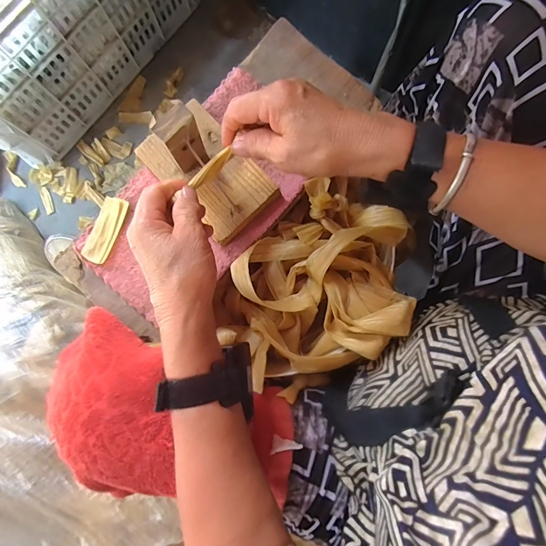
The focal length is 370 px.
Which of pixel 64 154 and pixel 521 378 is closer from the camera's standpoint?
pixel 521 378

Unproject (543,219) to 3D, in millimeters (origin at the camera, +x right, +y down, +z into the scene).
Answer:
(192, -38, 259)

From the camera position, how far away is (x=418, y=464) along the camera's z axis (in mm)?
261

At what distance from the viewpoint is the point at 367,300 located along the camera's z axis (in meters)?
0.41

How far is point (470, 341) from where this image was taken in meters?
0.33

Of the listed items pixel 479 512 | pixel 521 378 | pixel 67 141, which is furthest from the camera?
pixel 67 141

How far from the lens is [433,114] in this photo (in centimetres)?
37.4

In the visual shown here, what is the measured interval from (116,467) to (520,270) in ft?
1.39

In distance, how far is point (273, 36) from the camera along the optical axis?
42.9 cm

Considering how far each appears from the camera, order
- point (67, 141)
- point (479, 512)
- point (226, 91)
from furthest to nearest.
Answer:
point (67, 141)
point (226, 91)
point (479, 512)

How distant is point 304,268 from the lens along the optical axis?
1.390 feet

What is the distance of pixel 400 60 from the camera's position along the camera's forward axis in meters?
0.62

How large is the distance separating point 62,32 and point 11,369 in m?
0.54

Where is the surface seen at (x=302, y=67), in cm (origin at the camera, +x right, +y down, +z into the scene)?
(3.4, -23.8, 42.3)

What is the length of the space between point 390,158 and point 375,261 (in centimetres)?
17.5

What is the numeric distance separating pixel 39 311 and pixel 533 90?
2.286 ft

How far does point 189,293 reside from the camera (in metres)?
0.28

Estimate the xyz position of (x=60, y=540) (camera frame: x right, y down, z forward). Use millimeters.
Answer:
(-322, 405, 554)

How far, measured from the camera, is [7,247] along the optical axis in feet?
2.13

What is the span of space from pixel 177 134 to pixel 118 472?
28.5 centimetres

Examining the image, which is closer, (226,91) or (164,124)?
(164,124)

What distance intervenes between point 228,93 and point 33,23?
0.38m

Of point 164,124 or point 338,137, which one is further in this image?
point 164,124
